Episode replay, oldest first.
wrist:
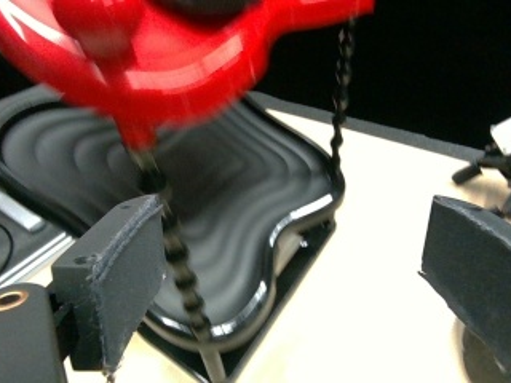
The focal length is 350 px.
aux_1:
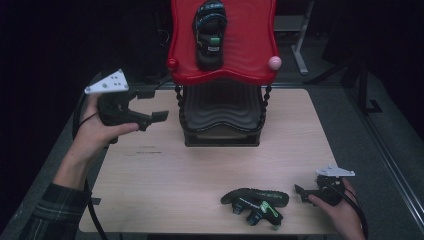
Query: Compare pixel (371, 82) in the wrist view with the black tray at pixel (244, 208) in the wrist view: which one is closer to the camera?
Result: black tray at pixel (244, 208) in the wrist view
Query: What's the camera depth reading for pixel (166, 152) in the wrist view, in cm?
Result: 38.8
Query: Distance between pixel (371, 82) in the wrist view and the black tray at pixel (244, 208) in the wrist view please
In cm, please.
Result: 134.3
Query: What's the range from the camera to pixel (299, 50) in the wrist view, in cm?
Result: 159.9
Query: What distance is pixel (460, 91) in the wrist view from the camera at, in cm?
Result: 133.1
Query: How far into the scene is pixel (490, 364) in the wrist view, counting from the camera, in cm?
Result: 32.0
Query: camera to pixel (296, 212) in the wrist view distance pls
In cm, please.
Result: 36.8
